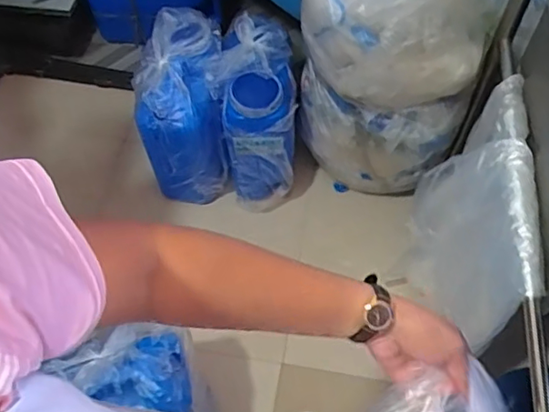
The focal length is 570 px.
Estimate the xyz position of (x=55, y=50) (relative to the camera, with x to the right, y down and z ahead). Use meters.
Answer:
(-0.765, -0.544, 1.949)

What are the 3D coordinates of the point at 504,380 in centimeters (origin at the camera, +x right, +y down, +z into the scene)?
(42.8, 32.4, 106.8)

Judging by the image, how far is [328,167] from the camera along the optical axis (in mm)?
1646

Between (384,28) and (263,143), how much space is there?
0.440m

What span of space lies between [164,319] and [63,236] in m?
0.146

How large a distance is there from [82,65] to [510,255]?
1.569 meters

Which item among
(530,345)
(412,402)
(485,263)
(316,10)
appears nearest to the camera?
(412,402)

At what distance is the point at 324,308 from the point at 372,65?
0.789 m

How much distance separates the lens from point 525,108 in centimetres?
111.5

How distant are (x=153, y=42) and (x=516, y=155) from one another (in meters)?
0.902

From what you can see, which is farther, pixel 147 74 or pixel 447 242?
pixel 147 74

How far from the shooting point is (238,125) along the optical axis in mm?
1389

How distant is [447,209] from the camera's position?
1.212 metres

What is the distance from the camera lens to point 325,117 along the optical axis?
1.428 metres

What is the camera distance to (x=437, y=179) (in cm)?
122.8

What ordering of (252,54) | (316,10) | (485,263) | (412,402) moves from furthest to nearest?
1. (252,54)
2. (316,10)
3. (485,263)
4. (412,402)

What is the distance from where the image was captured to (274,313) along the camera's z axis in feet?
1.571

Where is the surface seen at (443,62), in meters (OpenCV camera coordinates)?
(0.338, -0.288, 1.136)

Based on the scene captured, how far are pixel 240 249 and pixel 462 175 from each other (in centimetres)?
77.5

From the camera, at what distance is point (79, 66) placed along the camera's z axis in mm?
1967

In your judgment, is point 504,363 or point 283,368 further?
point 283,368

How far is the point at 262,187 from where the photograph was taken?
1.614 metres

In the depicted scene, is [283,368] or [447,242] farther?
[283,368]
